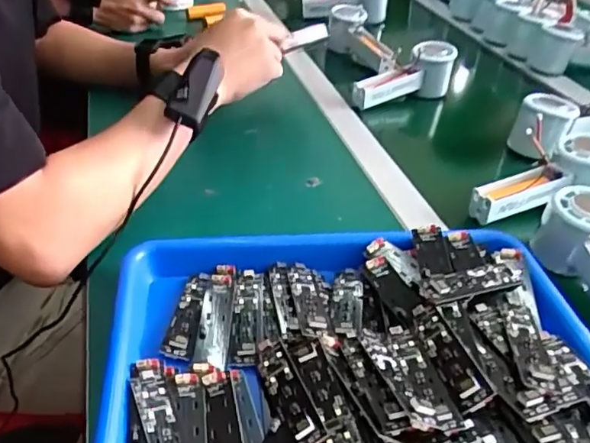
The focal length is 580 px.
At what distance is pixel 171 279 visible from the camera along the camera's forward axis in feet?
1.559

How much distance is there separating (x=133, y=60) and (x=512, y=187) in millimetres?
494

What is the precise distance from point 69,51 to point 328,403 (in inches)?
27.51

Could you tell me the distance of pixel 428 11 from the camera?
1.283 meters

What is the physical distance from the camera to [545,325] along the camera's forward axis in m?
0.433

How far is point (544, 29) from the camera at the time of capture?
93.8cm

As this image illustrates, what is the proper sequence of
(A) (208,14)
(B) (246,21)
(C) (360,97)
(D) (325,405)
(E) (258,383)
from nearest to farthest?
(D) (325,405) → (E) (258,383) → (B) (246,21) → (C) (360,97) → (A) (208,14)

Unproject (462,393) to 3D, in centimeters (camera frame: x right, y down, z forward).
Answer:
(10.1, 10.5, 36.2)

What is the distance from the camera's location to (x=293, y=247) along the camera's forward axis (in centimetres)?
48.9

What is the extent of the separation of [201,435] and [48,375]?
0.352 meters

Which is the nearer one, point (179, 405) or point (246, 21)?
point (179, 405)

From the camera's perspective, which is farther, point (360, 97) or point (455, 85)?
point (455, 85)

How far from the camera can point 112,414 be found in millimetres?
345

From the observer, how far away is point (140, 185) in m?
0.496

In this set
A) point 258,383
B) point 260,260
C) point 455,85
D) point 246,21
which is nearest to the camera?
point 258,383

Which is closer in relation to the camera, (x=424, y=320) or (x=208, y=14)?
(x=424, y=320)

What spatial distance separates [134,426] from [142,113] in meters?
0.285

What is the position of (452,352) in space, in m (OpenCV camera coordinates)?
(0.102, 0.087, 0.391)

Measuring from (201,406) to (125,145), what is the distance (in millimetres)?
243

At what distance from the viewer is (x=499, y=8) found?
1008 millimetres

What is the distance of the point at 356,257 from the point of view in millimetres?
496

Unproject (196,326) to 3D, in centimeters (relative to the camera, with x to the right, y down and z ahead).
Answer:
(-7.5, 8.0, 42.9)

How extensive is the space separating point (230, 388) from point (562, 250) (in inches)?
12.86
